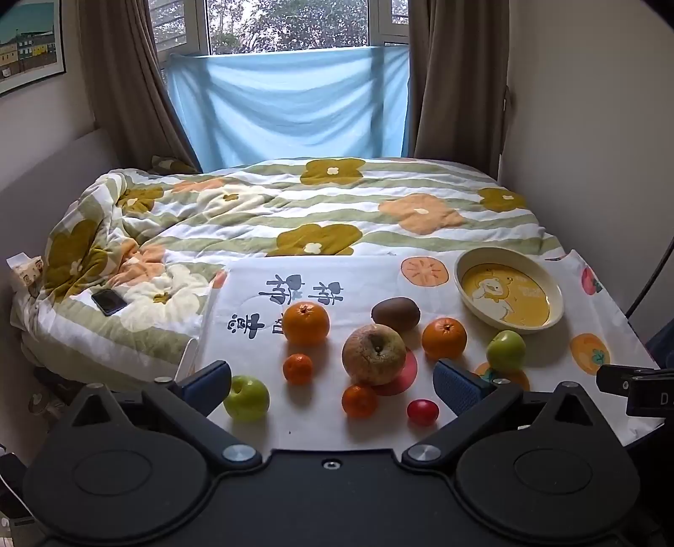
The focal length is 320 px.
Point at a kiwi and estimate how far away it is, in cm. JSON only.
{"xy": [396, 314], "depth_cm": 41.2}
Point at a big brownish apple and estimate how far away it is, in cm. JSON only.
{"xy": [374, 354], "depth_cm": 33.2}
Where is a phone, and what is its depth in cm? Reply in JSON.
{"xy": [108, 301], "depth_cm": 76.0}
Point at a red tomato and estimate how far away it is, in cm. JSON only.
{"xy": [422, 411], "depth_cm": 31.3}
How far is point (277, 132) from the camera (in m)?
1.56
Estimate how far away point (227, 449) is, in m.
0.06
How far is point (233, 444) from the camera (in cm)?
6.5
